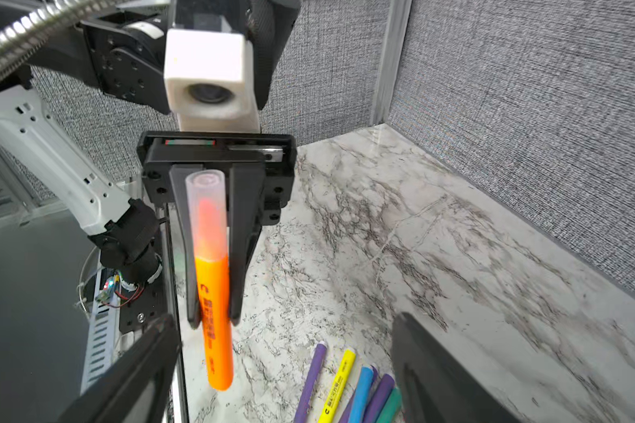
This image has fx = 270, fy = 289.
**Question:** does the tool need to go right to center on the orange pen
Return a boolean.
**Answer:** False

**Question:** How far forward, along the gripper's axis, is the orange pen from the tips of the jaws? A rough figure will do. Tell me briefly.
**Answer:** 3 cm more.

